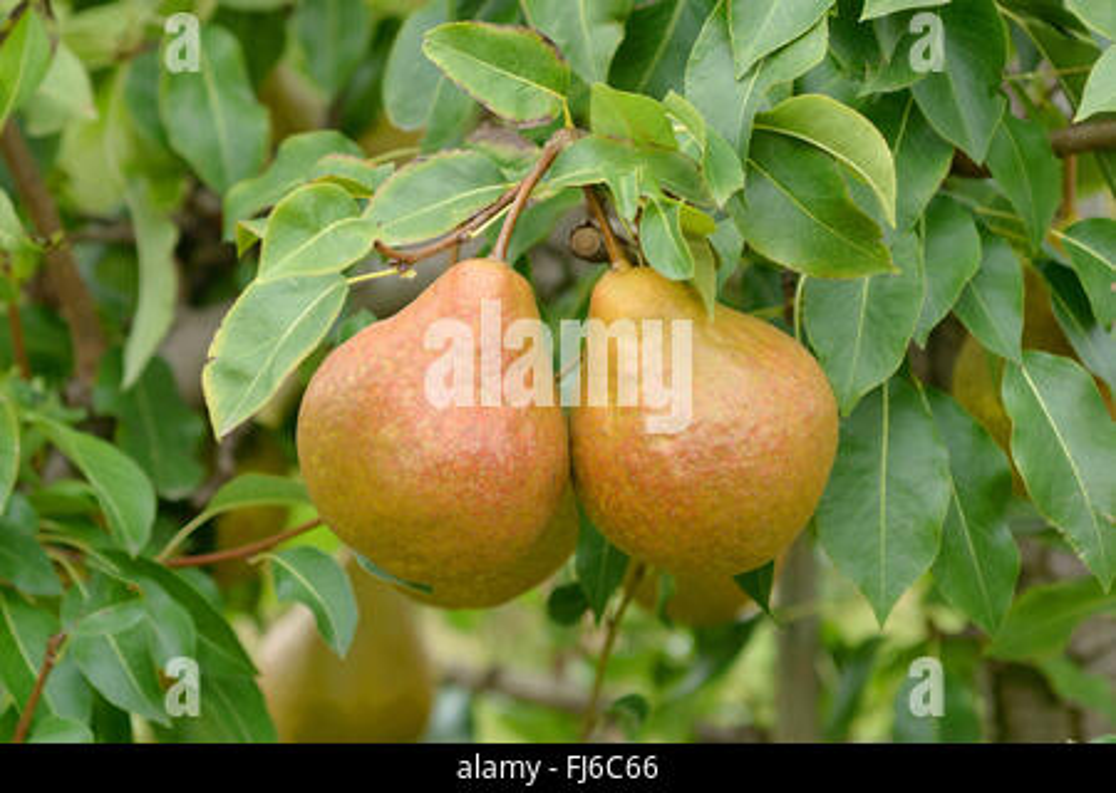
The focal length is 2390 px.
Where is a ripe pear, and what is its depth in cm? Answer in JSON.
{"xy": [440, 447], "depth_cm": 62.5}
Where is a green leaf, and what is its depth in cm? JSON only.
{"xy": [886, 496], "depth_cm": 72.8}
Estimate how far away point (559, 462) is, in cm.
64.9
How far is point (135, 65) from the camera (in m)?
1.008
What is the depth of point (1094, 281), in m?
0.750
